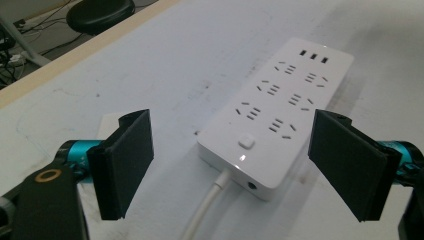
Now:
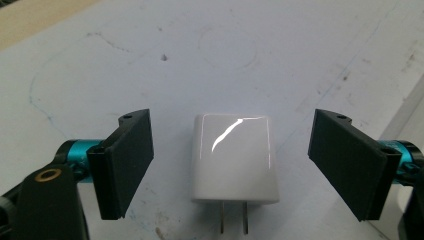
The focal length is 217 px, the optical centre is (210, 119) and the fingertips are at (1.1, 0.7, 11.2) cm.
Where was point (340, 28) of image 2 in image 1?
[210, 59]
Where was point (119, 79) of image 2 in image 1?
[70, 111]
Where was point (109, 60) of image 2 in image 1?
[65, 102]
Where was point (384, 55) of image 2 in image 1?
[236, 70]
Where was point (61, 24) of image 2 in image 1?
[39, 88]
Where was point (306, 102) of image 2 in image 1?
[179, 104]
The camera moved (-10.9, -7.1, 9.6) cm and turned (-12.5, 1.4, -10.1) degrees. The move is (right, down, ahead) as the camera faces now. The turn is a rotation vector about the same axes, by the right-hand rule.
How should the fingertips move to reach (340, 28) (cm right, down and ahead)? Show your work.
Same point in image 1: (210, 59)
Lens distortion: small
Corrected for the turn = (210, 59) rotated by (12.5, -1.4, 10.1) degrees = (220, 5)
Disparity in x = 220 − 340 = -120 px
Pixels from centre = 220 − 210 = 10 px
Depth = (focal length × move right − pixels from centre × move ahead) ÷ disparity = (217 × (-10.9) − 10 × 9.6) ÷ (-120) = (-2365.3 − 96) ÷ (-120) = -2461.3 ÷ (-120) = 20.5 cm
Right of the camera = (x − centre x) × depth ÷ focal length = (340 − 210) × 20.5 ÷ 217 = 12.3 cm
Down from the camera = (y − centre y) × depth ÷ focal length = (28 − 119) × 20.5 ÷ 217 = -8.6 cm
Offset = (right, down, depth) − fingertips = (12.3, -8.6, 20.5) − (1.1, 0.7, 11.2) = (11.2, -9.3, 9.3) cm
If I closed now, would that point be between the fingertips? no
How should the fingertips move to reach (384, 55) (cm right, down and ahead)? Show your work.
Same point in image 1: (236, 70)
Lens distortion: small
Corrected for the turn = (236, 70) rotated by (12.5, -1.4, 10.1) degrees = (246, 23)
Disparity in x = 246 − 384 = -138 px
Pixels from centre = 246 − 210 = 36 px
Depth = (focal length × move right − pixels from centre × move ahead) ÷ disparity = (217 × (-10.9) − 36 × 9.6) ÷ (-138) = (-2365.3 − 345.6) ÷ (-138) = -2710.9 ÷ (-138) = 19.6 cm
Right of the camera = (x − centre x) × depth ÷ focal length = (384 − 210) × 19.6 ÷ 217 = 15.7 cm
Down from the camera = (y − centre y) × depth ÷ focal length = (55 − 119) × 19.6 ÷ 217 = -5.8 cm
Offset = (right, down, depth) − fingertips = (15.7, -5.8, 19.6) − (1.1, 0.7, 11.2) = (14.6, -6.5, 8.4) cm
If I closed now, would that point be between the fingertips? no
